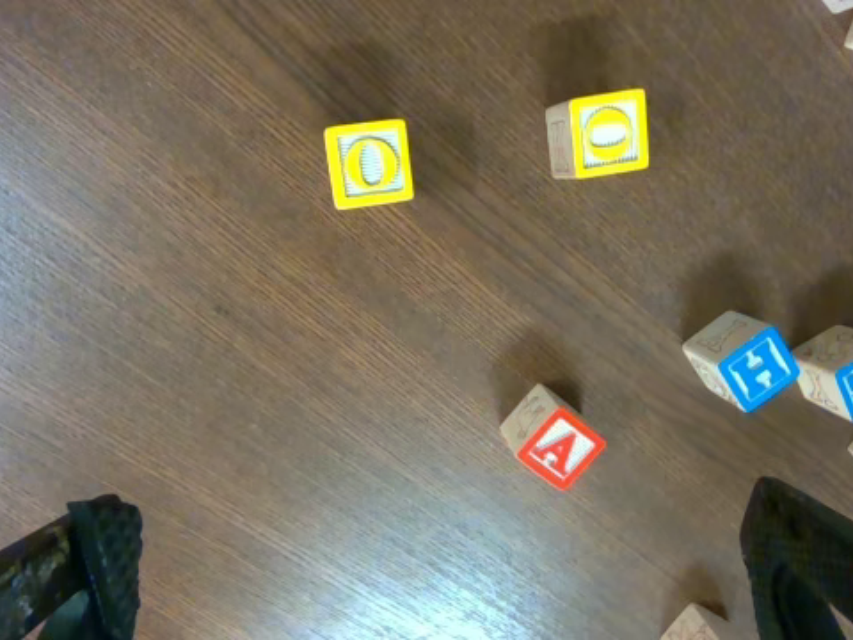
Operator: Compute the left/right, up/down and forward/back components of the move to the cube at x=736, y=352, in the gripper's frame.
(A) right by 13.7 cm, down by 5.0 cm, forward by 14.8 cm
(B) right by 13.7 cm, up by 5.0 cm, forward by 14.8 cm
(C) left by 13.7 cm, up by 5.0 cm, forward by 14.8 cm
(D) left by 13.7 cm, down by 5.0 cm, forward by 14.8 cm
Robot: A
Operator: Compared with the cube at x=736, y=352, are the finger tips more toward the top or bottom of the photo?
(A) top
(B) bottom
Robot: B
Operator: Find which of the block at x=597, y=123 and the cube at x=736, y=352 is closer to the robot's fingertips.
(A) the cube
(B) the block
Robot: B
